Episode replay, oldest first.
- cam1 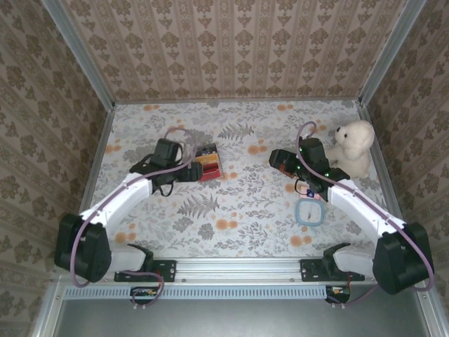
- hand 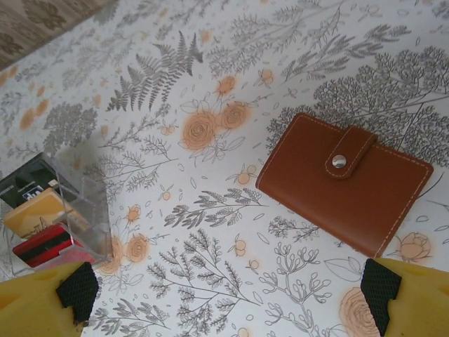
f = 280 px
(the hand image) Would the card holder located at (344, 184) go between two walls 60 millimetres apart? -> nope
